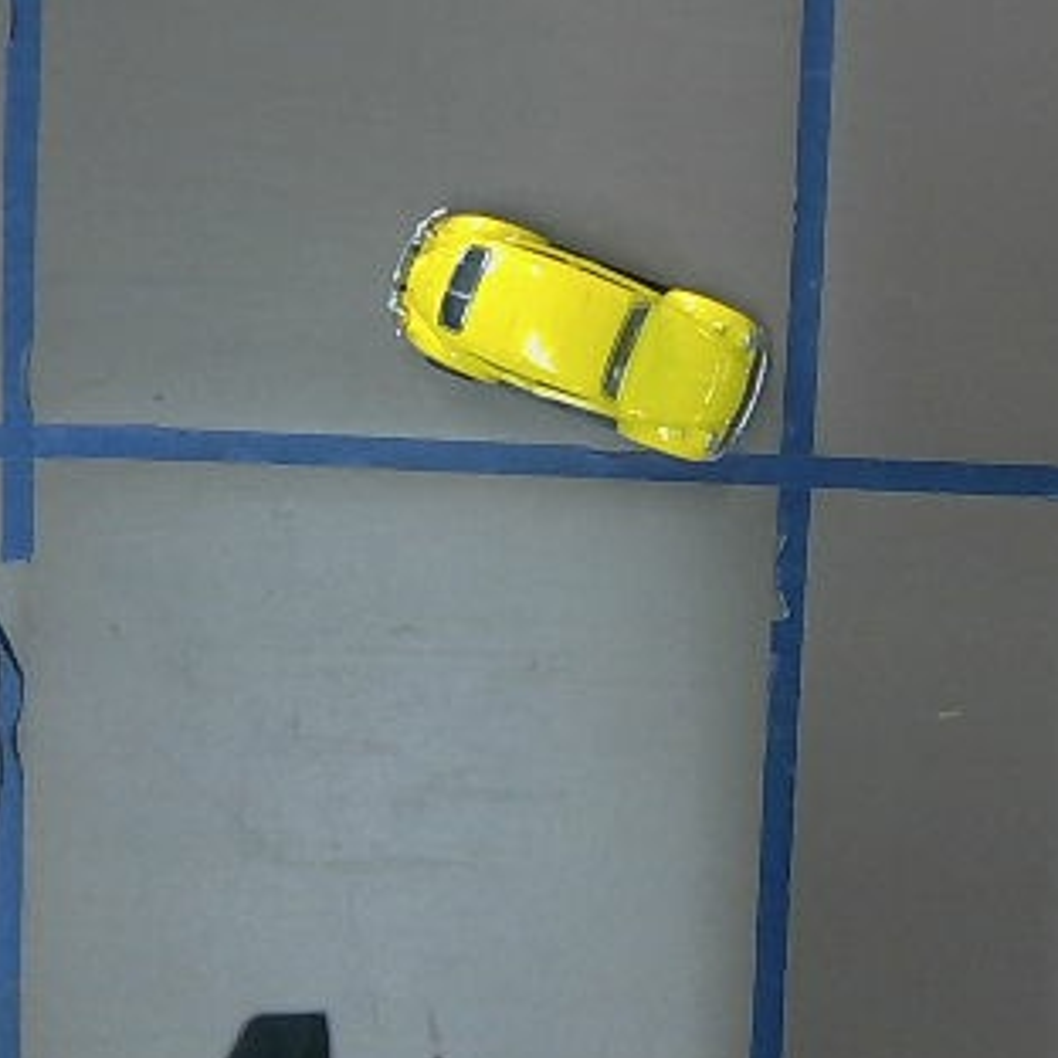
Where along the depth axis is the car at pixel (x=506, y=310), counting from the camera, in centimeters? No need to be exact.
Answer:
Somewhere near 45 centimeters.
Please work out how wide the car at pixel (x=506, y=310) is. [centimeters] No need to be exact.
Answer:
Probably around 4 centimeters.
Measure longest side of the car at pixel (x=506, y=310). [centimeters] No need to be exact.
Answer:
It's about 12 centimeters long.
